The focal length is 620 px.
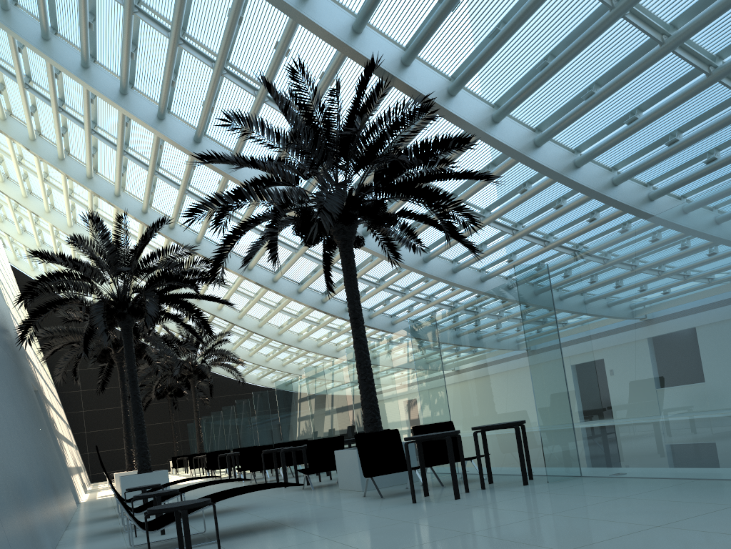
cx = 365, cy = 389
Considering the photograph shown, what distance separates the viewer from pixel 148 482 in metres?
13.6

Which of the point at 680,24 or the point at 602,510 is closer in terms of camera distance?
the point at 602,510

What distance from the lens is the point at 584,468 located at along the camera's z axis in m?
7.51

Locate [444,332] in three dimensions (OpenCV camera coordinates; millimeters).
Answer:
(1281, -936, 10110)

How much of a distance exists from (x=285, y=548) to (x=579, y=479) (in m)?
3.76

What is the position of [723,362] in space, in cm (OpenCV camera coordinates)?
(329, -26, 572)

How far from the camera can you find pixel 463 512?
613 centimetres

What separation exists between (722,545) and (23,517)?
6.02 metres

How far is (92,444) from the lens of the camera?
3634 cm

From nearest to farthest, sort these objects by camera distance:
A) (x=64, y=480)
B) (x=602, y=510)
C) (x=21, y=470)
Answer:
1. (x=602, y=510)
2. (x=21, y=470)
3. (x=64, y=480)

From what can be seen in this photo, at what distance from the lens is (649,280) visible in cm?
637

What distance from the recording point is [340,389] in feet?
47.9

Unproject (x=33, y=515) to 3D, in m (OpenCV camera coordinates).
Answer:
(-3.69, 1.38, 6.91)

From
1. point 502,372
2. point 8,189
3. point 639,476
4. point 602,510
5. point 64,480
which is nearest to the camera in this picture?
point 602,510

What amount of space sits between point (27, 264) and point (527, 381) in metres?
35.4

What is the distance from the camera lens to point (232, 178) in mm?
15614

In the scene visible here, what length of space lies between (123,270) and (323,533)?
9392mm

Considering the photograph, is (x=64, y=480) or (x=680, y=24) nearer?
(x=680, y=24)

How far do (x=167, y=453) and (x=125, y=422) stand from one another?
1910 cm

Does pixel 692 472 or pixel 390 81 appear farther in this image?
pixel 390 81

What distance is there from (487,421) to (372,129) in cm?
514

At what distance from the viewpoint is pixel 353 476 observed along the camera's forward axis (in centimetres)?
976

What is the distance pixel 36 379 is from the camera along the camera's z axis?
18.3 metres
